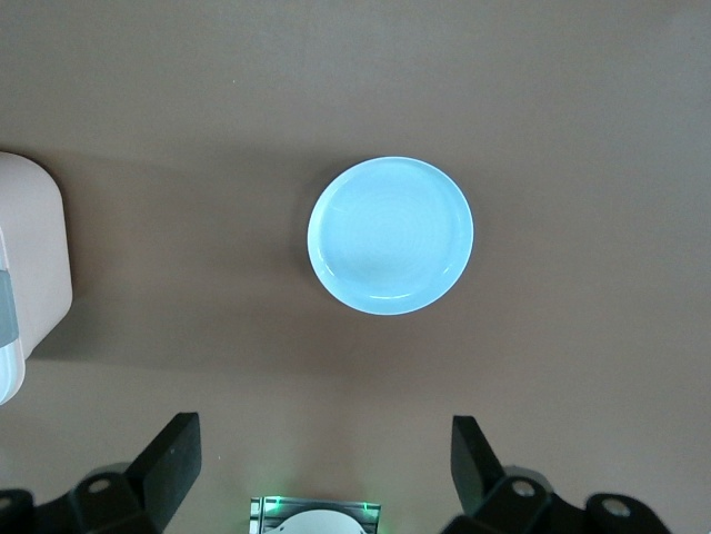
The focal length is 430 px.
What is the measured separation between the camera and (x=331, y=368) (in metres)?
0.56

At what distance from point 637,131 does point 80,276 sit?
2.118 ft

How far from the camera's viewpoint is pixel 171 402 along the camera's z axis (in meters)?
0.57

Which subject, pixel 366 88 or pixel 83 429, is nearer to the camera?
pixel 366 88

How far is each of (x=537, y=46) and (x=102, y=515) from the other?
0.49 metres

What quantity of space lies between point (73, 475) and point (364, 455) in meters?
0.42

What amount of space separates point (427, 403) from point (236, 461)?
28.7 cm

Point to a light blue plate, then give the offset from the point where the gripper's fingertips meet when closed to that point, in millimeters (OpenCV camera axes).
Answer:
(391, 234), offset (48, -99, 327)

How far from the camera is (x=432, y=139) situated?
17.93 inches

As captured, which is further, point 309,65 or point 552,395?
point 552,395

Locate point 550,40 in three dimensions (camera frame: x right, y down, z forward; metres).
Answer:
(0.191, -0.227, 0.424)

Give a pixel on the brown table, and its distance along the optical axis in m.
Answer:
(556, 89), 0.442 m

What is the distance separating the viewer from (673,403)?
61.5cm

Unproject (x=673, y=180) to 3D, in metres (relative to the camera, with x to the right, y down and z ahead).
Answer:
(0.360, -0.101, 0.486)

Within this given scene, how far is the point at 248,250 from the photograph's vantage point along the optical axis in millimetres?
493

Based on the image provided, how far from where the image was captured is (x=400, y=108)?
1.449ft

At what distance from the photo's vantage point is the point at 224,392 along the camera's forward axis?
0.57 metres

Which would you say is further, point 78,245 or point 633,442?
point 633,442

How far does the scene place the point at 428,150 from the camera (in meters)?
0.46
